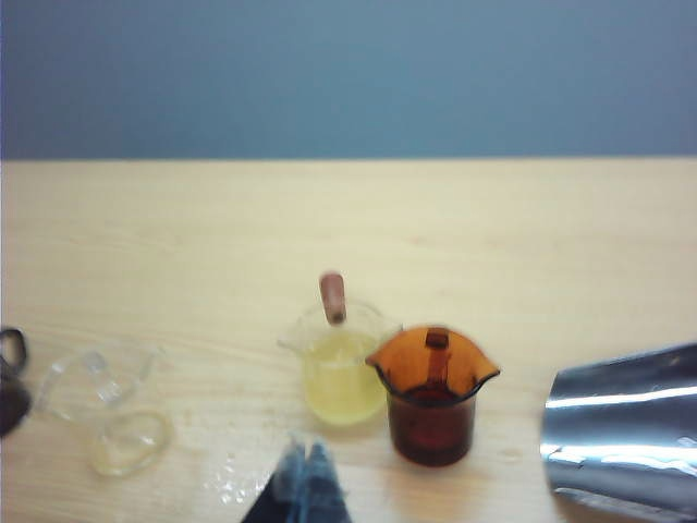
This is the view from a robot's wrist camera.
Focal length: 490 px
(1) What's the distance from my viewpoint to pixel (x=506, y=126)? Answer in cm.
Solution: 60.3 centimetres
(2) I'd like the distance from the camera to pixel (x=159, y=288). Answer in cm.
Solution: 46.5 centimetres
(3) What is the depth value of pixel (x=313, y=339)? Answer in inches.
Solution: 15.2 inches
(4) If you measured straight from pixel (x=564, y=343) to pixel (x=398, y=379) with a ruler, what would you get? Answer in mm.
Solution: 145 millimetres
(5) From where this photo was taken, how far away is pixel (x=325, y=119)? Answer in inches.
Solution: 25.2 inches
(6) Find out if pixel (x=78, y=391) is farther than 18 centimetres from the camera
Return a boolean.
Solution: true
